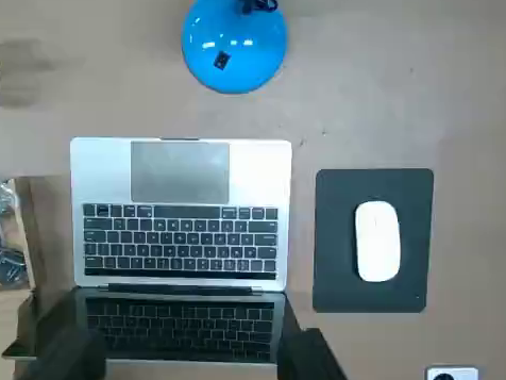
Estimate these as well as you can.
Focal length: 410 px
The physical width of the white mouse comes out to 6 cm.
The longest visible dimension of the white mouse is 11 cm.
